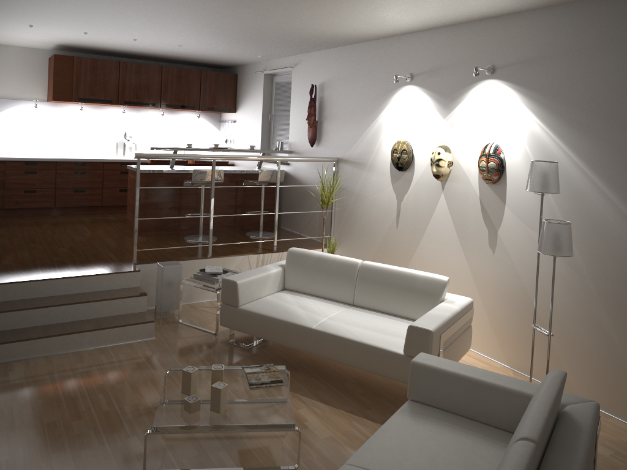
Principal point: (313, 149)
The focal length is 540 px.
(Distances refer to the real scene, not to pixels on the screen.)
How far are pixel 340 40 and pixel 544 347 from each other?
355cm

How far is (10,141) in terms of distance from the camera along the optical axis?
25.0ft

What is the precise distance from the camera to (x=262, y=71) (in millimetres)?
7797

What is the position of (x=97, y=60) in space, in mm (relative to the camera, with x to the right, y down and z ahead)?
(-3064, -1260, 7589)

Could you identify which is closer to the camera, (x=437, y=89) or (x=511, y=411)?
(x=511, y=411)

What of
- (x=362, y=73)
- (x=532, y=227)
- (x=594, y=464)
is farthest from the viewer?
(x=362, y=73)

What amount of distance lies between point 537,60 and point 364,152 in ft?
7.31

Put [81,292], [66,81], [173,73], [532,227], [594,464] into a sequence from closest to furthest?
[594,464]
[532,227]
[81,292]
[66,81]
[173,73]

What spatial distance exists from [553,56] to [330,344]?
265cm

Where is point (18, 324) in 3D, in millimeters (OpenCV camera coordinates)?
(-2278, 1353, 4134)

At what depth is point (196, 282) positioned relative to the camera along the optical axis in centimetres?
474

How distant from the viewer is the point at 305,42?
612 cm

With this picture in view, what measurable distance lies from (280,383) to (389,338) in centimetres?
88

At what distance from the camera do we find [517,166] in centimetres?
421

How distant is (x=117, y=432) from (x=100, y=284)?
72.1 inches

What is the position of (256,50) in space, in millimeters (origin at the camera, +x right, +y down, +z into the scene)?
(-738, -1274, 6911)

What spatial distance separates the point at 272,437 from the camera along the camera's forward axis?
3.10 metres

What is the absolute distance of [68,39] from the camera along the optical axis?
267 inches

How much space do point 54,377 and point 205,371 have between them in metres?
1.18

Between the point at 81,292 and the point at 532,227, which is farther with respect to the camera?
the point at 81,292

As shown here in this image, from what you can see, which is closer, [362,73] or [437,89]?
[437,89]

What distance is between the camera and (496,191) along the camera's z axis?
14.3 feet

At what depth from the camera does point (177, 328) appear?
469cm
